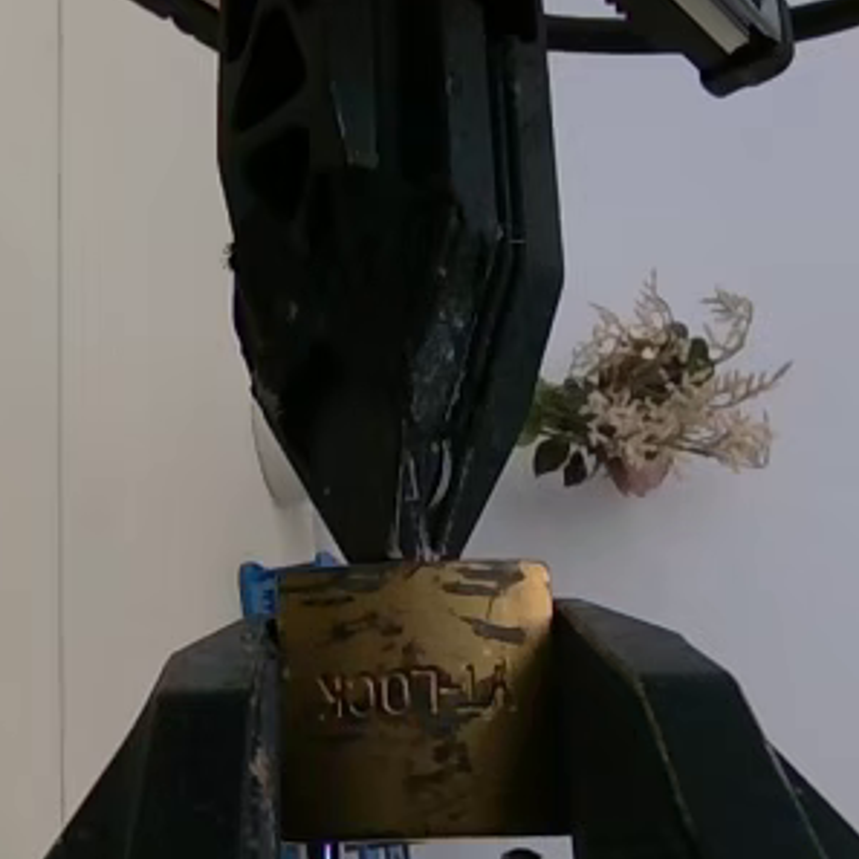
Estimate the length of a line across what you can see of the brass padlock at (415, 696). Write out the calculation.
Physical size ≈ 2.3 cm
Opposite edges: (411, 566), (421, 838)
Apparent size = √((421 − 411)² + (838 − 566)²) = 272 px
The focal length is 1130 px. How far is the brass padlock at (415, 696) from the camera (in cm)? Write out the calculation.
Distance = focal length × physical size ÷ apparent size = 1130 × 2.3 ÷ 272 = 9.6 cm
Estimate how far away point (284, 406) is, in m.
0.113
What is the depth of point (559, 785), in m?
0.096
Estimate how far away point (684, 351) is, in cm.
72.5
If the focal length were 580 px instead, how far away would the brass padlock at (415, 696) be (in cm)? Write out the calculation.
Distance = focal length × physical size ÷ apparent size = 580 × 2.3 ÷ 272 = 4.9 cm
